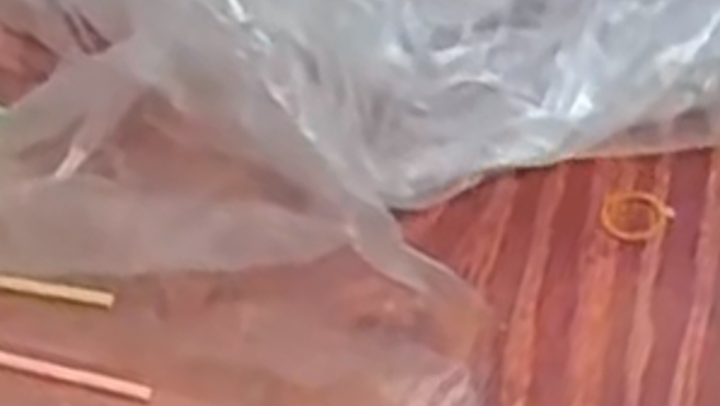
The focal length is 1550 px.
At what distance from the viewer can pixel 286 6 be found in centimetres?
49.8

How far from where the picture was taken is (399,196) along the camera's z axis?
1.604ft

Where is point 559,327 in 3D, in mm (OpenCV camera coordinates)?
(65, 41, 506)

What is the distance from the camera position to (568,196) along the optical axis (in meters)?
0.530

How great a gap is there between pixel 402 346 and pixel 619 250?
3.41 inches

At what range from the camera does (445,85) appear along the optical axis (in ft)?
1.573

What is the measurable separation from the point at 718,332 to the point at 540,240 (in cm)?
6.6

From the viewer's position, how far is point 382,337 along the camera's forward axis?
494 mm

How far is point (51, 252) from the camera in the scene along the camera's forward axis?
0.484 meters

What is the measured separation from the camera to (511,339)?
49.8 centimetres

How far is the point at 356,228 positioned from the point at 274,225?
38 mm

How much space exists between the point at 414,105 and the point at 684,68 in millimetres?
97

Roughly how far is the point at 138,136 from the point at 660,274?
17.9 centimetres

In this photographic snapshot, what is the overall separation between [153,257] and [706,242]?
0.614 feet

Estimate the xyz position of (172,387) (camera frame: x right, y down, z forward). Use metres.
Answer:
(-0.059, 0.058, 0.483)

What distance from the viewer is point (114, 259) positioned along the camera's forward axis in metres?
0.479

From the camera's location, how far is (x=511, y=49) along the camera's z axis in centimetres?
49.4

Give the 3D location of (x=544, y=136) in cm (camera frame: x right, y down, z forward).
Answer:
(5.9, -2.1, 49.2)
